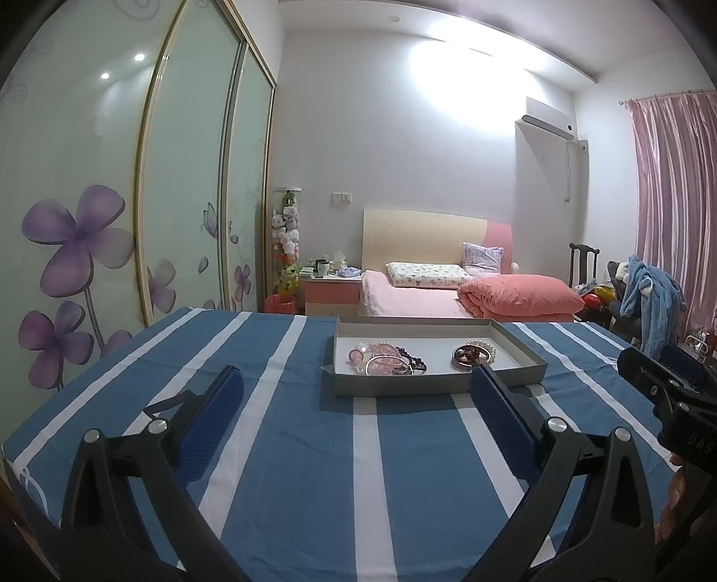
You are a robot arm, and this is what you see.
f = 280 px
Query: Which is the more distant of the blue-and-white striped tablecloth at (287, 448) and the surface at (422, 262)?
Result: the surface at (422, 262)
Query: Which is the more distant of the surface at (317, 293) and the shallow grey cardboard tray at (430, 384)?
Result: the surface at (317, 293)
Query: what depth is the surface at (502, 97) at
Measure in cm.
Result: 208.4 centimetres
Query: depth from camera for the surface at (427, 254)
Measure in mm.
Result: 2411 millimetres
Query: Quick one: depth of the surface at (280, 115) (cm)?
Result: 210.6 centimetres
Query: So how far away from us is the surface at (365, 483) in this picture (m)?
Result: 0.202 metres
